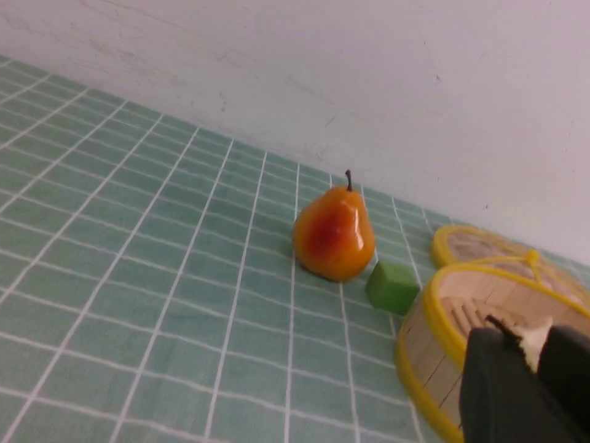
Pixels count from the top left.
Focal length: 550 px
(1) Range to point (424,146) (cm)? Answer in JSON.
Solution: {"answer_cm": 78.2}
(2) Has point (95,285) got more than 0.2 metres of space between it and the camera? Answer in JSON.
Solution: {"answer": true}
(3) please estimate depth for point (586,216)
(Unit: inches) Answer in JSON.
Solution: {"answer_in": 32.5}
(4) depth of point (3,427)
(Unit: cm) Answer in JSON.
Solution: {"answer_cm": 27.6}
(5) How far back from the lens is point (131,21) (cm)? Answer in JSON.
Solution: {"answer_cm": 72.1}
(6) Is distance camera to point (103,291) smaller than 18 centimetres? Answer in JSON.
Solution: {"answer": false}
